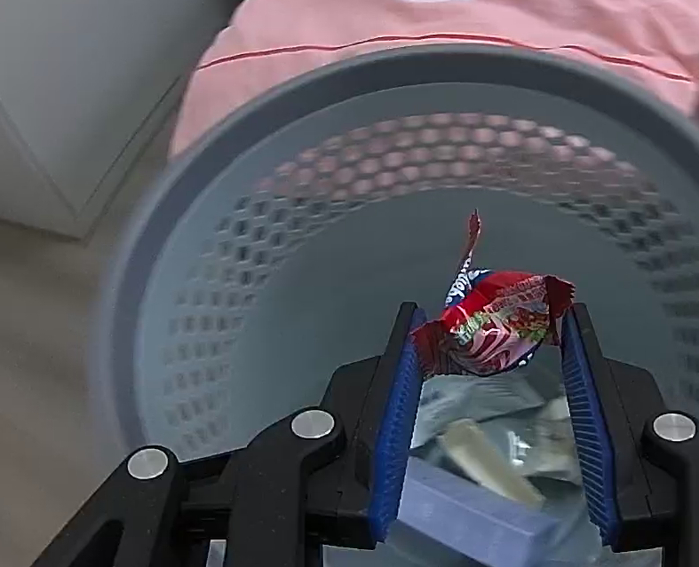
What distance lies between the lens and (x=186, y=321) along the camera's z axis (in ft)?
0.812

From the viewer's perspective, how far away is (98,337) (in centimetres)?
19.3

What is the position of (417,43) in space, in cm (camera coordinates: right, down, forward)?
(5.1, -19.7, 41.9)

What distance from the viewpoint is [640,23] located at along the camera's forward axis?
38.4 centimetres

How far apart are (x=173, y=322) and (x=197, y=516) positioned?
17.1 cm

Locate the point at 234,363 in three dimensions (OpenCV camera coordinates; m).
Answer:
(-0.061, 0.043, 0.284)

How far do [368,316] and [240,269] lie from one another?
0.112 meters

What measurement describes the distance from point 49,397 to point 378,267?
98.0cm

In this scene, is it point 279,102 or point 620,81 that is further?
point 279,102

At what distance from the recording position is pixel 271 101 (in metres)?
0.250

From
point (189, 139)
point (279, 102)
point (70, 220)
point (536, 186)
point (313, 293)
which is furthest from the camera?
point (70, 220)

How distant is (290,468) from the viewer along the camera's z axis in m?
0.076

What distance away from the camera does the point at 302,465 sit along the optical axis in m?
0.077

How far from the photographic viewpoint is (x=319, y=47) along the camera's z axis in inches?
18.89

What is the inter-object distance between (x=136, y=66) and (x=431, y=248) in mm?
1211

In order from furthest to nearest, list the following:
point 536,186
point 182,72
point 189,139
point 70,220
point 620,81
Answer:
1. point 182,72
2. point 70,220
3. point 189,139
4. point 536,186
5. point 620,81

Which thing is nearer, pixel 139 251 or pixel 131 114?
pixel 139 251

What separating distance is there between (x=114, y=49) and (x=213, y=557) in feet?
4.338

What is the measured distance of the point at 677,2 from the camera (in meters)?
0.395

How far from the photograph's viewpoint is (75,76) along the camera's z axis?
42.37 inches

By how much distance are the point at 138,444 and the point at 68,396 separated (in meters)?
0.994

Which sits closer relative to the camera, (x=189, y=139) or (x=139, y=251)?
(x=139, y=251)

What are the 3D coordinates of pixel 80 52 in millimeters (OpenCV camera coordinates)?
(-649, -479, 1068)
